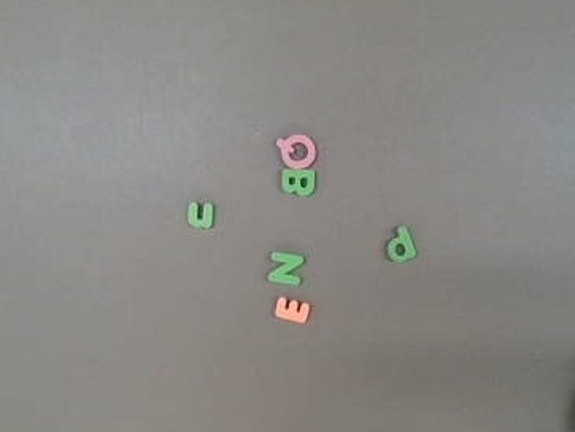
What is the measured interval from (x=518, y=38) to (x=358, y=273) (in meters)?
0.266

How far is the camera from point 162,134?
0.608 m

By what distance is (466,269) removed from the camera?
60.9 centimetres

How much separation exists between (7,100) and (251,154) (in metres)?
0.246

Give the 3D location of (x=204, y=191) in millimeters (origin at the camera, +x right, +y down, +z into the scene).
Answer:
(-82, -23, 610)

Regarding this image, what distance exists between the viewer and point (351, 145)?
0.606 metres

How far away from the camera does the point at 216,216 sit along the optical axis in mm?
611

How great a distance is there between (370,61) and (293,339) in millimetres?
279

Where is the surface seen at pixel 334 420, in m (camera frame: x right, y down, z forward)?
(0.048, 0.210, 0.618)

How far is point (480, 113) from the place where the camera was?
1.977ft

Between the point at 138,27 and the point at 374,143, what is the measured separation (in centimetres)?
25.0

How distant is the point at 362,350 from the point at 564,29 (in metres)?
0.358

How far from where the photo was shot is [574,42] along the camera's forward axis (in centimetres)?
59.9

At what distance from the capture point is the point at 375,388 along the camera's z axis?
2.019 ft

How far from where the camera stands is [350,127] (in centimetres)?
60.5

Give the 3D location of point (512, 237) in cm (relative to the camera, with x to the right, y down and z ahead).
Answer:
(21.9, 2.2, 60.7)

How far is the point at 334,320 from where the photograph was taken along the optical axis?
613mm

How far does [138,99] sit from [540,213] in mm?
405
